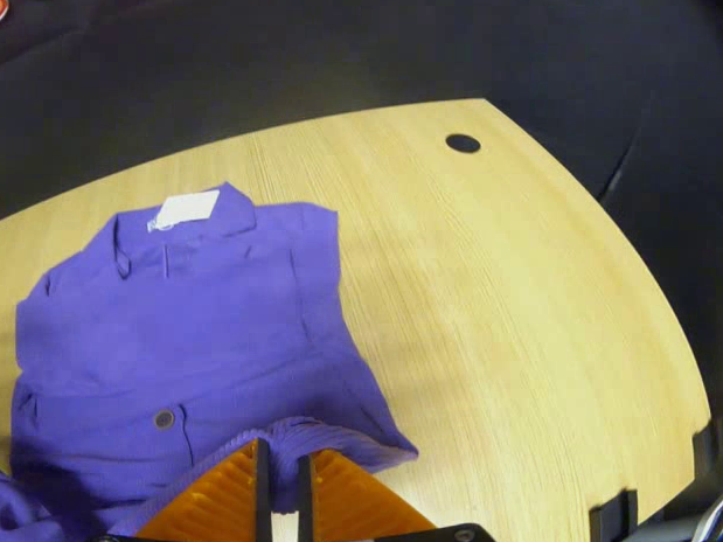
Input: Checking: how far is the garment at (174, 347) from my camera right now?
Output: 32.2cm.
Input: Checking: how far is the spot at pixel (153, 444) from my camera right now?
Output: 24.6cm.
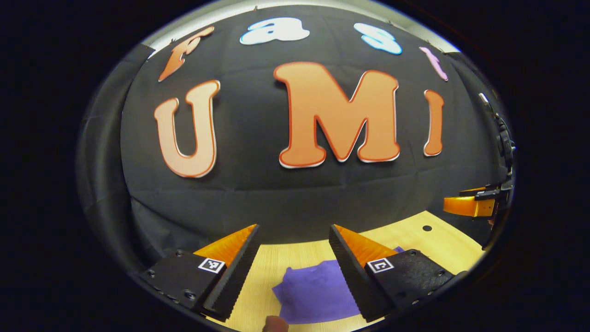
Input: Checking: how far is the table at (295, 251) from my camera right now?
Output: 49.8cm.
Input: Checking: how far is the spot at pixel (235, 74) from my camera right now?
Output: 24.2cm.
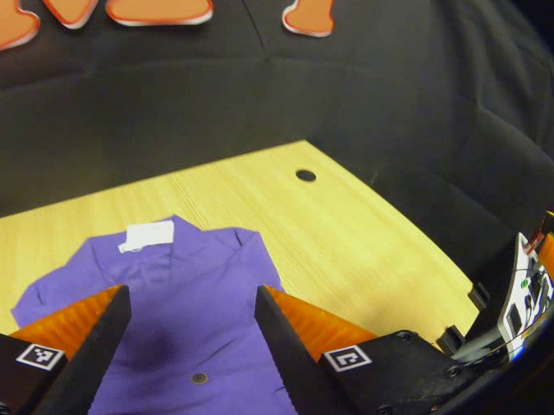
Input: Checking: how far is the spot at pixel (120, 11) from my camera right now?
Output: 21.0cm.
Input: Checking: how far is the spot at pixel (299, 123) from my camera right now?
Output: 65.6cm.
